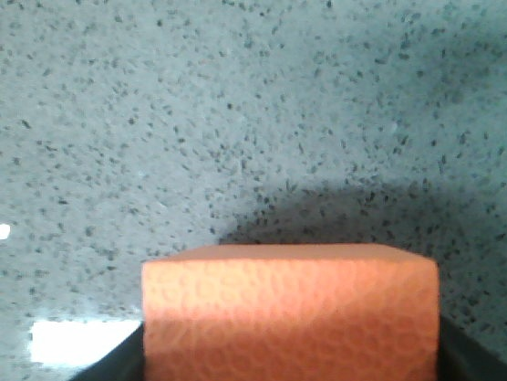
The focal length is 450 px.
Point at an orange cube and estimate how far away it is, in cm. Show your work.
Location: (289, 338)
Endpoints: (144, 341), (438, 341)
Apparent size = 438 - 144 = 294 px
Actual size ≈ 5.9 cm
Distance = focal length · actual size / apparent size = 450 · 5.9 / 294 = 9.0 cm
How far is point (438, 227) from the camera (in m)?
0.15
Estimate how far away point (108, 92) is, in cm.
16.1
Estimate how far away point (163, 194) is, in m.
0.16
